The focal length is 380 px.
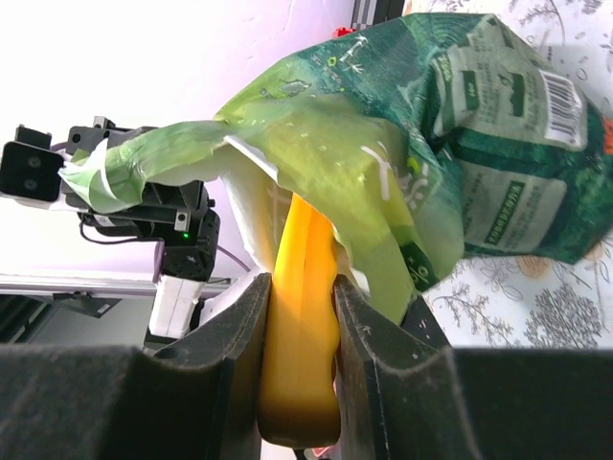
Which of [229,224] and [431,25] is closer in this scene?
[431,25]

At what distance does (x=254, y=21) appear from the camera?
0.64m

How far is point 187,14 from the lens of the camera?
0.62 meters

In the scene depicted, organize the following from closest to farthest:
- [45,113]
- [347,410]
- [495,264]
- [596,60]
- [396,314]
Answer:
[347,410]
[396,314]
[596,60]
[495,264]
[45,113]

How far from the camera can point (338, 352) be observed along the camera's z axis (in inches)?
4.28

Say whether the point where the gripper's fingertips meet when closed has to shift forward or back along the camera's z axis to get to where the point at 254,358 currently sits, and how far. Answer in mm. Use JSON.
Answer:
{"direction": "back", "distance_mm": 60}

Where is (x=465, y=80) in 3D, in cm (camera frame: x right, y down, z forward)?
(6.9, -6.7, 16.2)

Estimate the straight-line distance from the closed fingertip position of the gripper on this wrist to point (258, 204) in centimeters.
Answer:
5.1

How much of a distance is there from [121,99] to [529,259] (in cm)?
69.5

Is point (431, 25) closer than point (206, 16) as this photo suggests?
Yes

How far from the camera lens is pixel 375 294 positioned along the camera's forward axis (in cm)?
13.9

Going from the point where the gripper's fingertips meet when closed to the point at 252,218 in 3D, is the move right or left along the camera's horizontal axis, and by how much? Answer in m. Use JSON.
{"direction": "left", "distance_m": 0.025}

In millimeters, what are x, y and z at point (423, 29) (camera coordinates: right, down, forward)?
(63, -110, 200)

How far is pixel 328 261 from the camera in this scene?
135 mm

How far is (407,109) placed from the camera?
0.17 m

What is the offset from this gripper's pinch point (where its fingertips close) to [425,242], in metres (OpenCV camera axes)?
(0.050, -0.016, 0.003)

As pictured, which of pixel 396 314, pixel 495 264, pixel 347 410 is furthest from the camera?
pixel 495 264

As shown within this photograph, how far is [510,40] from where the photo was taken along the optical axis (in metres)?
0.17

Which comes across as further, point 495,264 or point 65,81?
point 65,81

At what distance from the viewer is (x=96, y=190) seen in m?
0.15

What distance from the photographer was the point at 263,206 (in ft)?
0.60

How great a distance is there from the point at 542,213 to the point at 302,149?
0.379 ft

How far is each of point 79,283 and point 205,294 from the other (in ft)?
0.90

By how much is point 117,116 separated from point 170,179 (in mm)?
625

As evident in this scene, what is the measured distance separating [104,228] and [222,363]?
387 millimetres

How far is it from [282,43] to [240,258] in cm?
43.6

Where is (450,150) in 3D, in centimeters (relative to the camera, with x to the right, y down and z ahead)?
(6.3, -3.7, 16.6)
